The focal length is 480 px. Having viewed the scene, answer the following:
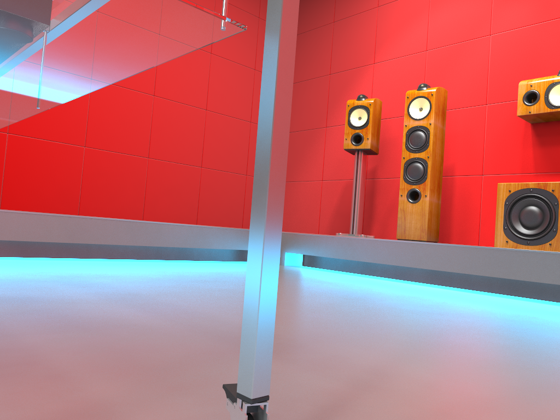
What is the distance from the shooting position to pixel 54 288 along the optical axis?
63.9 inches

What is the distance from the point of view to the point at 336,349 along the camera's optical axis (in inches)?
41.5

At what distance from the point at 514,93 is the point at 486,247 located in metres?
1.33

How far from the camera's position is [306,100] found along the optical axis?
473cm

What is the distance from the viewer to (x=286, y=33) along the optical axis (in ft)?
1.66

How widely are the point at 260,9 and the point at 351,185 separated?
1906mm

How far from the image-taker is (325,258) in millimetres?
3598

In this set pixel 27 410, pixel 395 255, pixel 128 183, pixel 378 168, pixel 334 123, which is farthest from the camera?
pixel 334 123

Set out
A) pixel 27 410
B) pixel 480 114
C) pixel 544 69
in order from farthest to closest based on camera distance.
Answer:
pixel 480 114, pixel 544 69, pixel 27 410

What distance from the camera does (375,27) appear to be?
13.8 ft

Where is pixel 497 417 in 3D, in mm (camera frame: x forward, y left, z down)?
(704, -316, 301)

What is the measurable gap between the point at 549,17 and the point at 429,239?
1.65m

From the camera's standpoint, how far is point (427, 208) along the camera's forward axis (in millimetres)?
3086

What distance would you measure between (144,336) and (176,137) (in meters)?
3.13

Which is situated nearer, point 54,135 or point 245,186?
point 54,135

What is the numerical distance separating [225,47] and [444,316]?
3.39 metres

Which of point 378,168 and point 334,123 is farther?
point 334,123

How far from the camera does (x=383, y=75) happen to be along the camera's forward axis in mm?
4080

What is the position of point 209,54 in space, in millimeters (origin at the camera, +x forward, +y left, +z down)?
(4204, 614, -1349)

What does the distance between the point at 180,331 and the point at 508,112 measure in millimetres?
2969

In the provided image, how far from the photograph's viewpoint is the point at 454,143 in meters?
3.56

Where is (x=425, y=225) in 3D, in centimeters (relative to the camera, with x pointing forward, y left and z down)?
(308, -93, 10)

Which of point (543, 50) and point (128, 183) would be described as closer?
point (543, 50)
